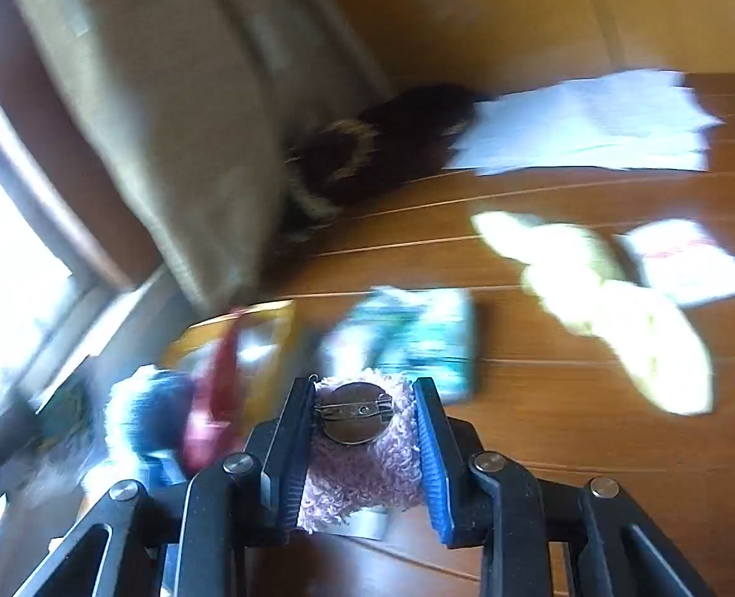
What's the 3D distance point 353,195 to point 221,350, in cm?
Around 29.3cm, point to point.
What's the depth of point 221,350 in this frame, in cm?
I'd estimate 26.8cm.
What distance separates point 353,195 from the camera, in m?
Roughly 0.488m.
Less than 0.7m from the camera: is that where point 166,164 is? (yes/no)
yes
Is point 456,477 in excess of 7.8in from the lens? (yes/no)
no
